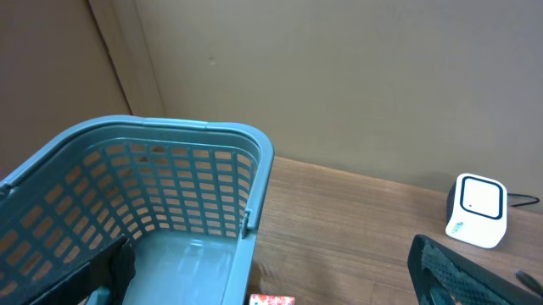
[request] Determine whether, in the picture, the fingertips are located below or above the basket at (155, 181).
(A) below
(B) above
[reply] (A) below
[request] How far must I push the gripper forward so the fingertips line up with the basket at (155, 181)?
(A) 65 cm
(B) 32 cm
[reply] (B) 32 cm
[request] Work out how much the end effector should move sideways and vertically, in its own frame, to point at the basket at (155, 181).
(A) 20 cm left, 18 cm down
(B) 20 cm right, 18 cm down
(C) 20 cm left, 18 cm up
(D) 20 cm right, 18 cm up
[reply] (A) 20 cm left, 18 cm down
